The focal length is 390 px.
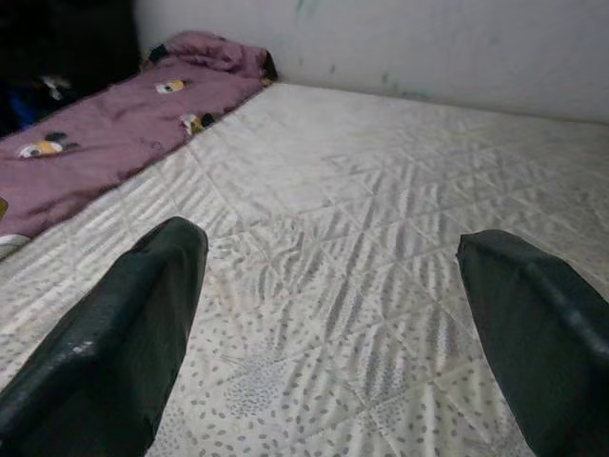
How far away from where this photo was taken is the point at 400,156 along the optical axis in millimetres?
964

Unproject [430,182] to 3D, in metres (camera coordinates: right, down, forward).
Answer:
(0.283, -0.095, 0.869)

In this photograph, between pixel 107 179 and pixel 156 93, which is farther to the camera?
pixel 156 93

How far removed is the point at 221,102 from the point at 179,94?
0.150 metres

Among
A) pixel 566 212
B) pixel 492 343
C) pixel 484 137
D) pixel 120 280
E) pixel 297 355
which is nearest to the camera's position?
pixel 120 280

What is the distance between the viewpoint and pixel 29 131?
100.8 cm

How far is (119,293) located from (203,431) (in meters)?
0.426

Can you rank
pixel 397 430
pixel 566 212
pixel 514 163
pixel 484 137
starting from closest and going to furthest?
pixel 397 430
pixel 566 212
pixel 514 163
pixel 484 137

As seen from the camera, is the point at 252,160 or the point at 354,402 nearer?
the point at 354,402

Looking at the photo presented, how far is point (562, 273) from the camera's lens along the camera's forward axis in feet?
0.233

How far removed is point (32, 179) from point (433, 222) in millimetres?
830

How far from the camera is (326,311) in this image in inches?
22.15

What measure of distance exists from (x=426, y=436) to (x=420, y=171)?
0.616 meters

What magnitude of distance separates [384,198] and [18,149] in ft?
2.893

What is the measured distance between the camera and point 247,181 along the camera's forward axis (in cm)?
85.6

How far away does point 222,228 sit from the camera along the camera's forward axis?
28.17 inches

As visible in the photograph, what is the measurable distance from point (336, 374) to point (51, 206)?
0.610 metres

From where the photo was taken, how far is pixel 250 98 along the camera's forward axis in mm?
1276

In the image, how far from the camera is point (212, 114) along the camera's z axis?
3.635 ft

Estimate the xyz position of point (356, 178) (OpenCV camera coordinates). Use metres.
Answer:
(0.116, -0.103, 0.871)

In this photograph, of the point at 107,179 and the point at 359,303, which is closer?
the point at 359,303

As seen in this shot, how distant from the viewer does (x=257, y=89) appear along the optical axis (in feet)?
4.306

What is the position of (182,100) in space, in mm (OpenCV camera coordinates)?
(-371, -374, 1166)
